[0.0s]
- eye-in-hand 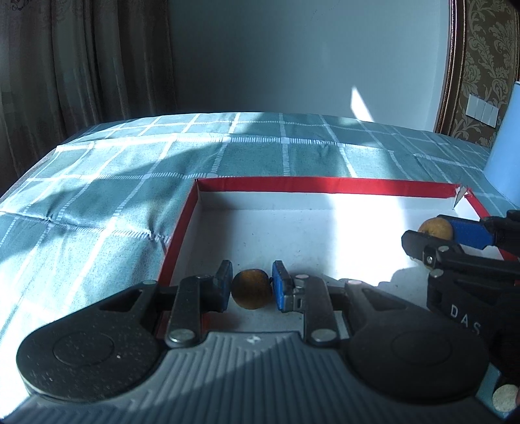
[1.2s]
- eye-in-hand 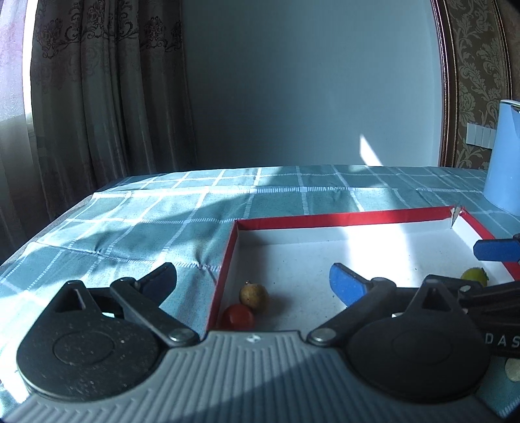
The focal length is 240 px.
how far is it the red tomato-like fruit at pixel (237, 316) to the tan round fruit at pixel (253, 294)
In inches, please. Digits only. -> 1.0
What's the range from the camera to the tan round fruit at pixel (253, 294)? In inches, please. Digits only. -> 7.4
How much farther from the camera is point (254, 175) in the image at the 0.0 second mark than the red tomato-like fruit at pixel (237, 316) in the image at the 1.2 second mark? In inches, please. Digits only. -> 5.1
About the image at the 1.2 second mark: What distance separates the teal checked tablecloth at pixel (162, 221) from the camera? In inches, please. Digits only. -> 14.7
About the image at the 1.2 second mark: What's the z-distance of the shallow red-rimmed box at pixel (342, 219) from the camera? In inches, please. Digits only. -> 11.1
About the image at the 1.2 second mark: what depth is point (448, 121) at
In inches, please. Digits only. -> 27.4
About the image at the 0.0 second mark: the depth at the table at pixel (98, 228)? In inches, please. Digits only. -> 8.5
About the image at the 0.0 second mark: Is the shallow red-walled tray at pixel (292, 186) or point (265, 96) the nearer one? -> shallow red-walled tray at pixel (292, 186)
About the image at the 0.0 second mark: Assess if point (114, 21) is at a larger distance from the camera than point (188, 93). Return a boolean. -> false
